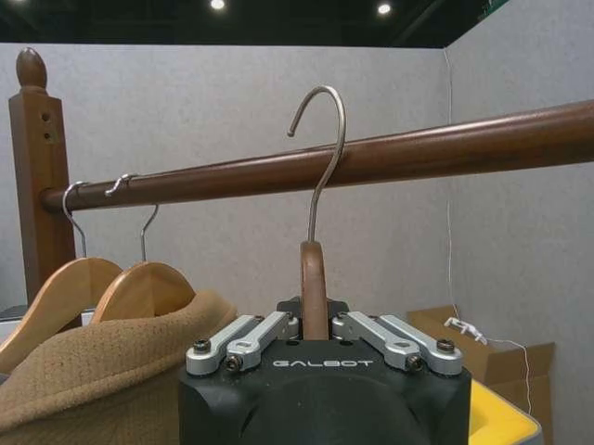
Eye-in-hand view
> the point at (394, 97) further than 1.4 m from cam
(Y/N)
Y
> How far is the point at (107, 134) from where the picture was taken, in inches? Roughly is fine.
64 in, roughly.
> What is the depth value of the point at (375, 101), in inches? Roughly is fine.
About 73 in.
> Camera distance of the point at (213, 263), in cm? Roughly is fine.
Roughly 174 cm from the viewpoint.
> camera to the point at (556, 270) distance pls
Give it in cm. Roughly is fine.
Roughly 138 cm.
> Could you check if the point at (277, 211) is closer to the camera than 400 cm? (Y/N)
Y
